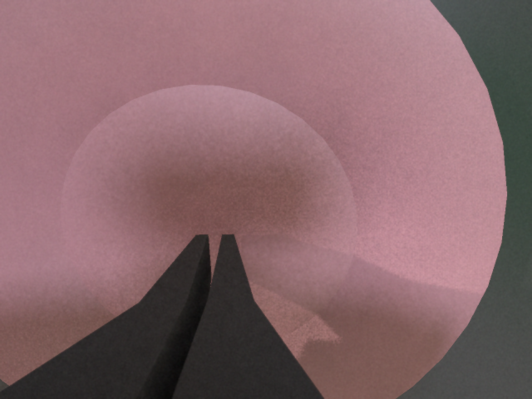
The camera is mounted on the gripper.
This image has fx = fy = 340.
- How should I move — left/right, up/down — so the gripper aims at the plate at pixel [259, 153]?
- right by 1.1 cm; up by 2.5 cm
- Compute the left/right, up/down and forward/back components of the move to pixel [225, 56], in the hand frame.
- right by 0.4 cm; up by 4.7 cm; forward by 0.6 cm
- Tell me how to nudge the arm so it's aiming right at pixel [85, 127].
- left by 3.1 cm; up by 3.1 cm
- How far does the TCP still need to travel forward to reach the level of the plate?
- 0.8 cm
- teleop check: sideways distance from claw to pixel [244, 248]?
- right by 0.7 cm
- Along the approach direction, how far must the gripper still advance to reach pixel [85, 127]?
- 0.9 cm
